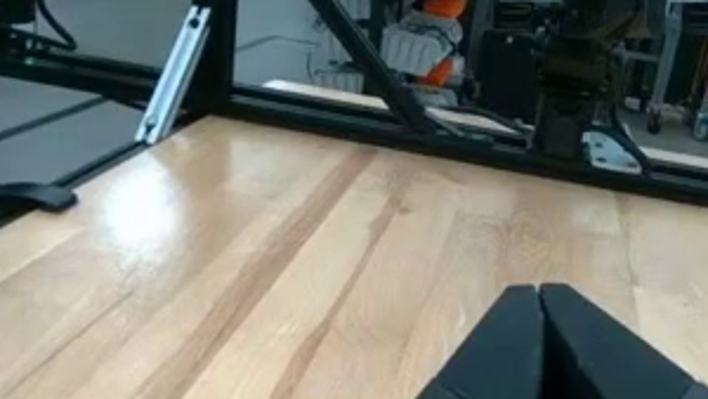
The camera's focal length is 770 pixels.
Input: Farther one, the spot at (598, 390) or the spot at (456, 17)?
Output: The spot at (456, 17)
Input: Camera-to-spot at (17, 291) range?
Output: 457 mm
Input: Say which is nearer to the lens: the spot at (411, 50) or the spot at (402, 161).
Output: The spot at (402, 161)
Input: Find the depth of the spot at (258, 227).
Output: 563 mm
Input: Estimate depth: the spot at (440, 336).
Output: 449 mm
